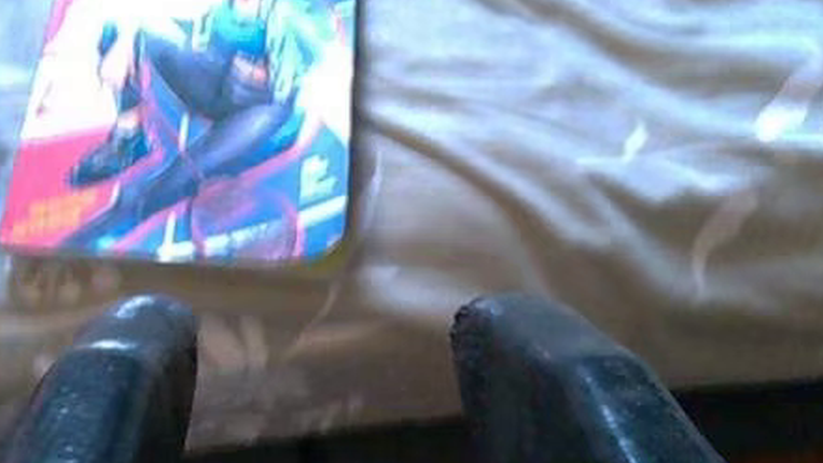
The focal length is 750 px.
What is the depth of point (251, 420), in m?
0.388
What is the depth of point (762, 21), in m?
0.400
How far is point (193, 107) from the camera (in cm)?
34.1
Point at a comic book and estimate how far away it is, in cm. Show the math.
Location: (185, 131)
Endpoints: (36, 71), (351, 86)
Apparent size = sqrt((351 - 36)^2 + (86 - 71)^2) = 315 px
Physical size ≈ 14.5 cm
Depth = focal length * physical size / apparent size = 750 * 14.5 / 315 = 34.5 cm
